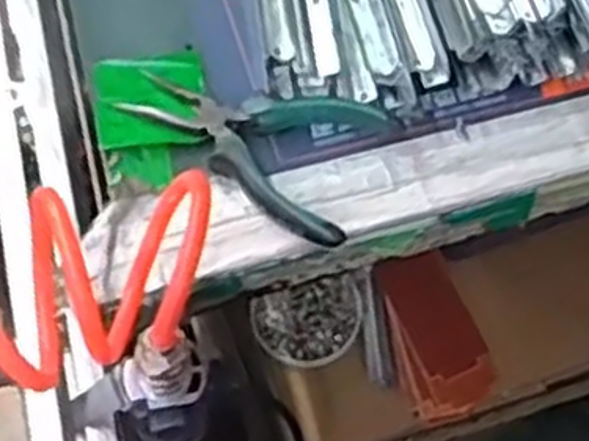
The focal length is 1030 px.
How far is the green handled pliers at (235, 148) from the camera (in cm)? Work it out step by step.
Edges: (113, 104), (392, 125)
Physical size across the view ≈ 15.3 cm
Size in the image = √((392 - 113)² + (125 - 104)²) = 280 px
Depth = focal length × physical size / size in the image = 1030 × 15.3 / 280 = 56.3 cm
